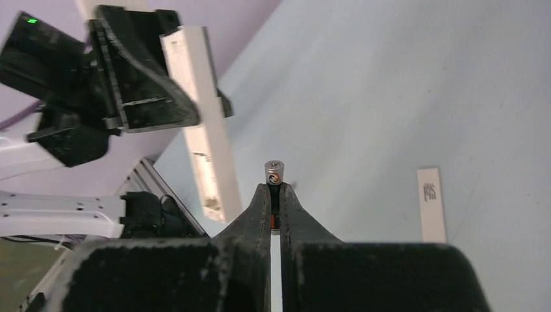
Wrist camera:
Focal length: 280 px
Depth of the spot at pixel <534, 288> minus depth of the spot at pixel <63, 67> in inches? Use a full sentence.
The spot at pixel <534, 288> is more remote from the camera than the spot at pixel <63, 67> by 2.0in.
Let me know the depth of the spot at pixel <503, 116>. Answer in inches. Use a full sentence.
Looking through the camera, the spot at pixel <503, 116> is about 16.0in away.
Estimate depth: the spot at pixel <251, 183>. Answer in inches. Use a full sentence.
From where the picture was taken, the spot at pixel <251, 183> is about 22.8in away.
